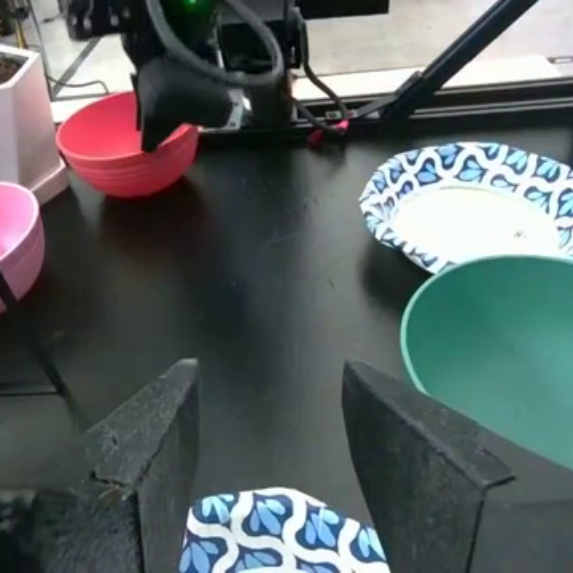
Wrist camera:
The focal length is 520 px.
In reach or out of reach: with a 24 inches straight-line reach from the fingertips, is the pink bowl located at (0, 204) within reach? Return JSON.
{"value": true}
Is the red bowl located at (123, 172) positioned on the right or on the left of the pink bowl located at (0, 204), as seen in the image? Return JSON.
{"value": "right"}
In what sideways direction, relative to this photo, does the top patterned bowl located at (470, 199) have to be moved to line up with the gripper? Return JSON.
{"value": "left"}
